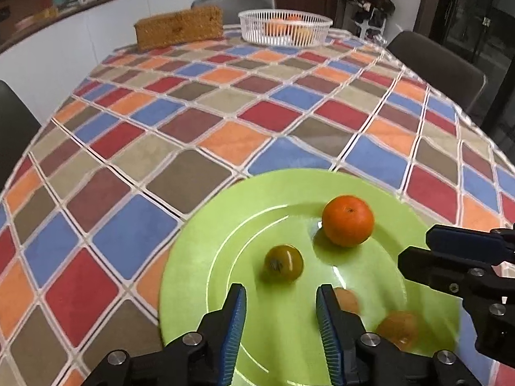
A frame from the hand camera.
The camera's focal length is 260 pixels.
Suppose the fingers open to 0.04 meters. Is the small greenish-brown fruit near [283, 262] narrow enough to slip between them? Reply YES or NO. -> YES
The green plate near [431, 319] is where the white basket near [286, 27] needs to go. Does it have to move closer to the camera or farther from the camera? -> closer
With respect to the orange mandarin, where is the white basket near [286, 27] in depth from the camera: farther or closer? -> farther
Versus the white basket near [286, 27], is the small greenish-brown fruit near [283, 262] closer or farther in camera depth? -> closer
To get the green plate near [431, 319] over to the small greenish-brown fruit near [283, 262], would it have to go right or left in the image? -> left
The green plate near [431, 319]: which way does the white basket near [286, 27] have to move to get there, right or left? -> right
Image-space vertical direction of the orange mandarin relative to the white basket near [286, 27]: up or down? -> down
Work out the camera-relative left/right, up/down and forward/back move that takes the brown woven box near [179, 28] to the spot where the green plate near [431, 319] is. I need it in meters. A rough figure will do. Positive means right and down and forward. -> [0.39, 0.61, -0.35]
